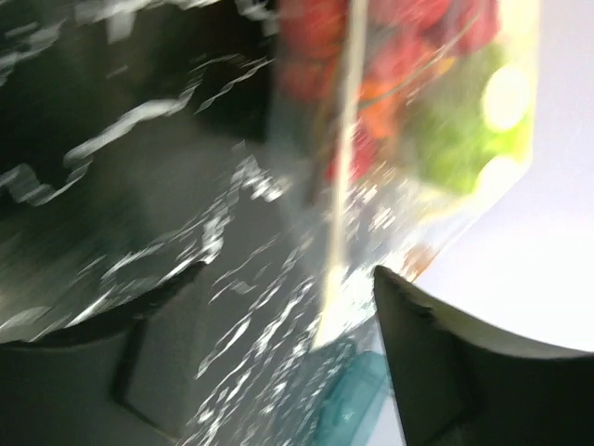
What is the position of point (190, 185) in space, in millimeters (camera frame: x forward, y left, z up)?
(191, 57, 22)

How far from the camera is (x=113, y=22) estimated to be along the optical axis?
0.425 ft

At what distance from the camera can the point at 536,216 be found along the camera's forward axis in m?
0.45

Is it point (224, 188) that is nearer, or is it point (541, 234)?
point (224, 188)

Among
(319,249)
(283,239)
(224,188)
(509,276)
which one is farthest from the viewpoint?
(509,276)

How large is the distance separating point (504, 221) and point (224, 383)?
407mm

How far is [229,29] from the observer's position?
17.4 centimetres

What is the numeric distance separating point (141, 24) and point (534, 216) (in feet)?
1.58

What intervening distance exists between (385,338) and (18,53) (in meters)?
0.15

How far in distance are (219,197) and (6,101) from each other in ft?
0.37

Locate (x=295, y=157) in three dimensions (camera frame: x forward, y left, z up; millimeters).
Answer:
(270, 2, 51)

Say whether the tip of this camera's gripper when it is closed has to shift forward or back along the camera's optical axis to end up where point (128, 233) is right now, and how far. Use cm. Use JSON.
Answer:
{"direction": "forward", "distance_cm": 2.0}

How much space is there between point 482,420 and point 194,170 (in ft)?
0.55

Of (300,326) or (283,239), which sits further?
(300,326)

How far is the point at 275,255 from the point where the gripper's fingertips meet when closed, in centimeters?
15.3

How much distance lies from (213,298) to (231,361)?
0.09m

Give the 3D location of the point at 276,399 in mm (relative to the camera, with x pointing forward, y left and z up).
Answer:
(441, 27, -211)

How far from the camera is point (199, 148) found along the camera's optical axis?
0.19 metres

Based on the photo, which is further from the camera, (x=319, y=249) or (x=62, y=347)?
(x=319, y=249)

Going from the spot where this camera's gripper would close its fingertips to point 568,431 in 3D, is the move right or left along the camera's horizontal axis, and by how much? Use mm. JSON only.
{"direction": "right", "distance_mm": 36}

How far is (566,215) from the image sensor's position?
42.6 cm

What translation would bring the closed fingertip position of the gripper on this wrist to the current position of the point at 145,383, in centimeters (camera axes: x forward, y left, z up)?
(-6.8, 3.3, -1.6)

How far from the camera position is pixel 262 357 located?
0.36 meters

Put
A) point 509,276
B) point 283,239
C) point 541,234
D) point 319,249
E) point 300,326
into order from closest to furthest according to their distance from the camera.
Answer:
point 283,239 < point 319,249 < point 300,326 < point 541,234 < point 509,276

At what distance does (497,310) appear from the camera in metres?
0.59

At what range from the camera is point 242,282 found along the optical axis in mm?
273

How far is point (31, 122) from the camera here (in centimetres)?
11.9
